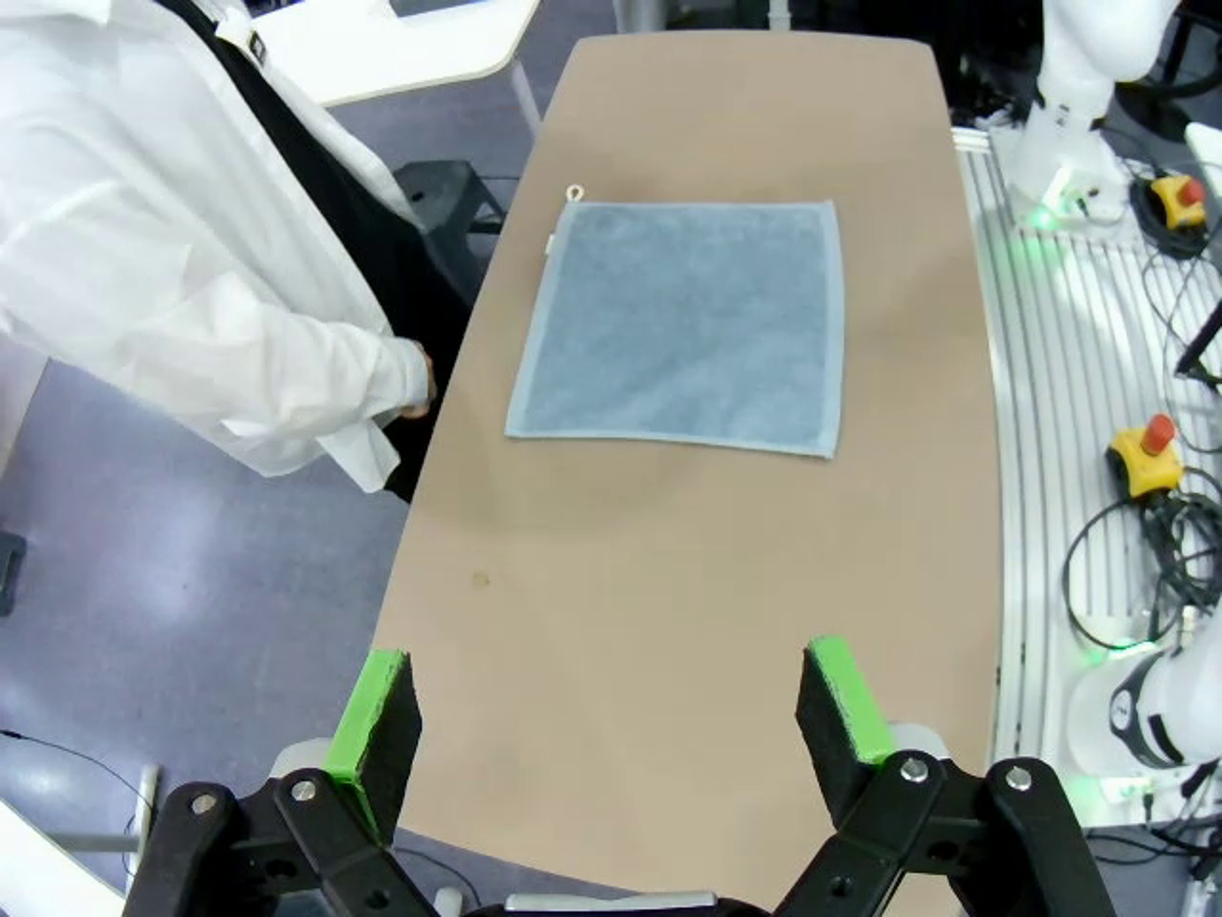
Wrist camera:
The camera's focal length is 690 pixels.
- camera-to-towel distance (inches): 29
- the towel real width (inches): 14
